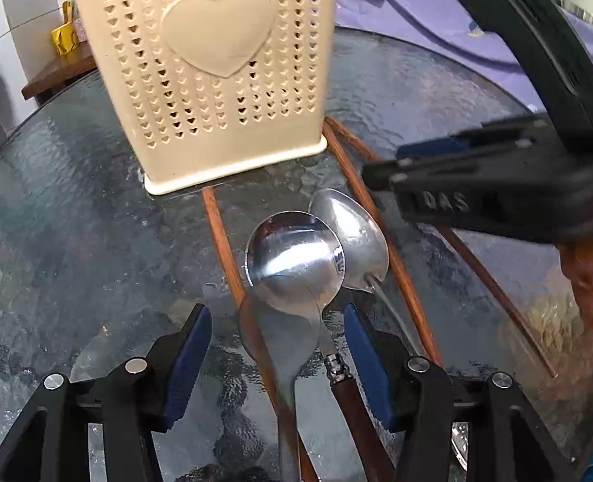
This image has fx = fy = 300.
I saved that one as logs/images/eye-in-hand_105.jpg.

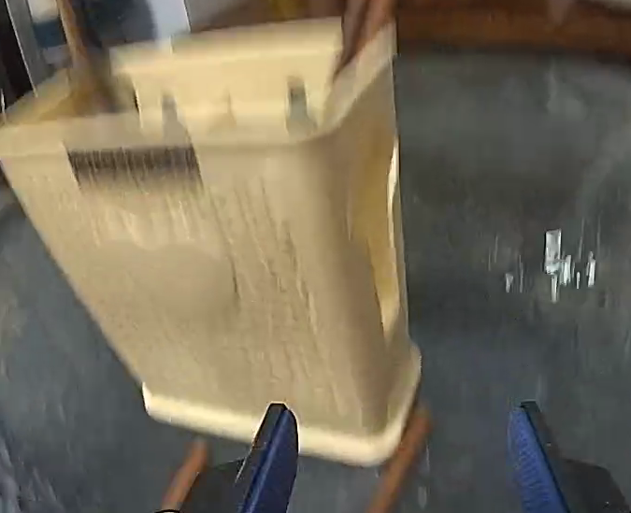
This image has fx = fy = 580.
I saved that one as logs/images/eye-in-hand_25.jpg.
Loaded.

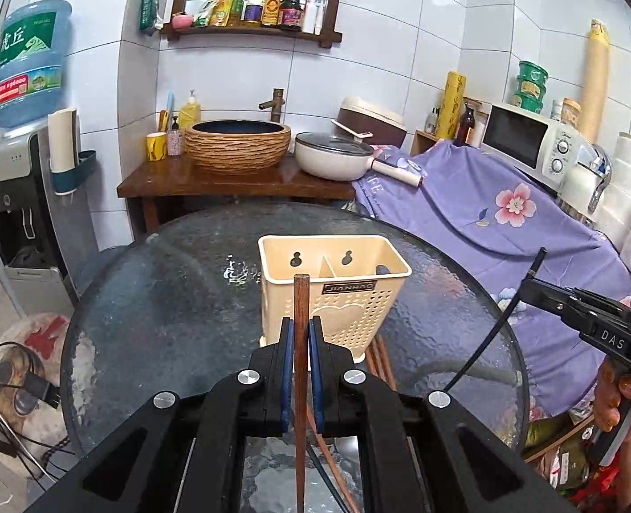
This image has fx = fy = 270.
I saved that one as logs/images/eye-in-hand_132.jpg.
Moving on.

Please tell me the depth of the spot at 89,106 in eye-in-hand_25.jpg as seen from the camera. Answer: 23.0 centimeters
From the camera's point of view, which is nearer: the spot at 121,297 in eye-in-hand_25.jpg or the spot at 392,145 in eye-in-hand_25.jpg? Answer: the spot at 392,145 in eye-in-hand_25.jpg
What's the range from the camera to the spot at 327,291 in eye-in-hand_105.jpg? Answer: 13.7 centimeters
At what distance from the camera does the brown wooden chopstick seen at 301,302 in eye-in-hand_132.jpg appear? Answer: 11.4 centimeters
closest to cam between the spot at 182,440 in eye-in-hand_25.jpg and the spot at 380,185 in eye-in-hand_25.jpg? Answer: the spot at 380,185 in eye-in-hand_25.jpg
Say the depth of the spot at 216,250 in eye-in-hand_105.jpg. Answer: 16.1 centimeters
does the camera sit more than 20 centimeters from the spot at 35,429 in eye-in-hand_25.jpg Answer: yes
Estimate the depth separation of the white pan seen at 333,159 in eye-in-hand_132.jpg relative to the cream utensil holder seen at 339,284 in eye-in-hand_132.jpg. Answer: 59.5 centimeters
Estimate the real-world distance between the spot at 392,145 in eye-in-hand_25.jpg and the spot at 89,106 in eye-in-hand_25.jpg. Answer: 13.5 centimeters
